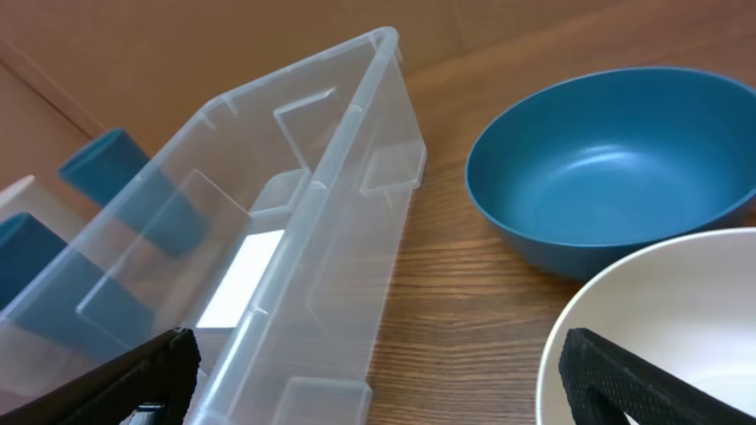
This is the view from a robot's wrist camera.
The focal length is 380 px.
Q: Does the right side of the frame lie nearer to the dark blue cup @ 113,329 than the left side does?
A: no
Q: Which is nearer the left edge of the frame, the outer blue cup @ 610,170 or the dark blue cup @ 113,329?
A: the dark blue cup
